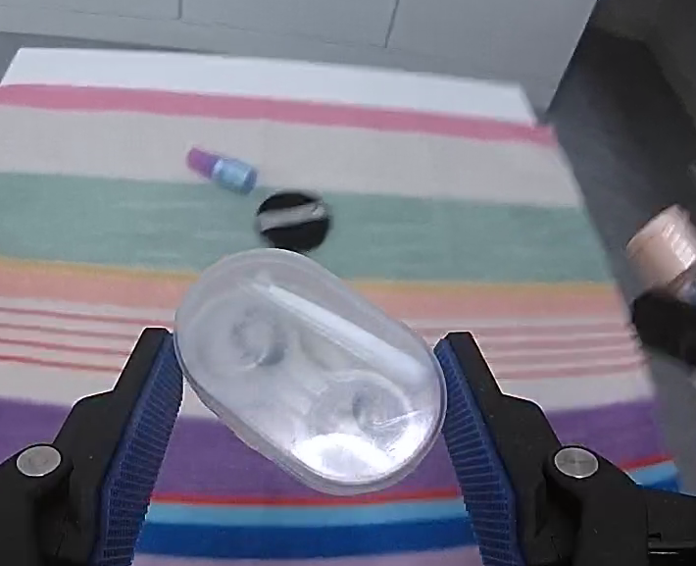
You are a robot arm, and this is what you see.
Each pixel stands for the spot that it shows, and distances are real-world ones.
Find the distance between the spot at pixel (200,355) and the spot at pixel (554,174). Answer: 51 centimeters
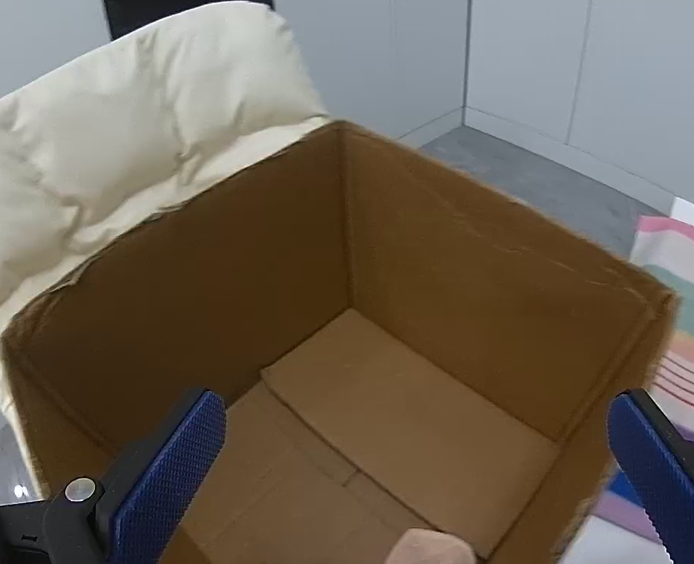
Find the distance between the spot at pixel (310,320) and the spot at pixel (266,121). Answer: 23 centimeters
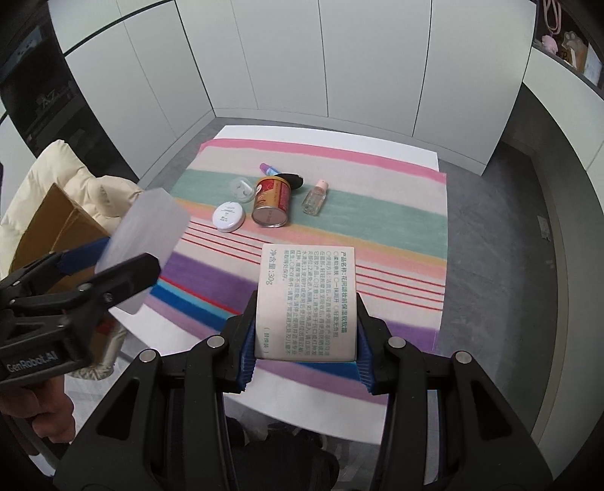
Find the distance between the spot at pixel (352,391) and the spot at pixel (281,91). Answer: 136 centimeters
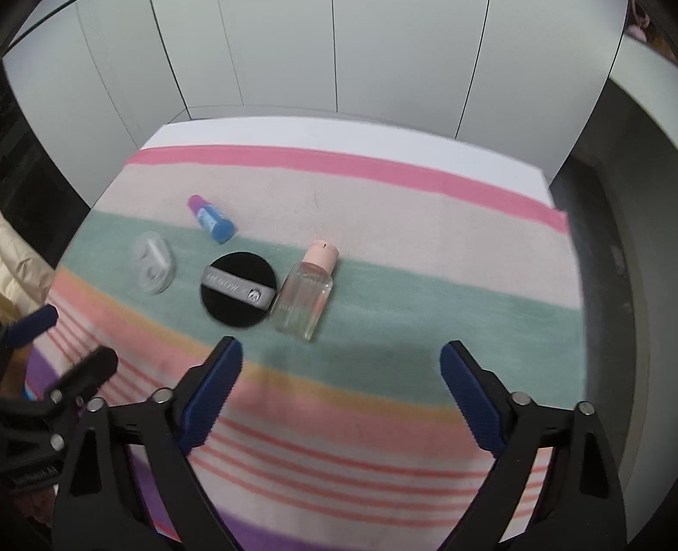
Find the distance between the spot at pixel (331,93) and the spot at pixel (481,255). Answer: 95 centimeters
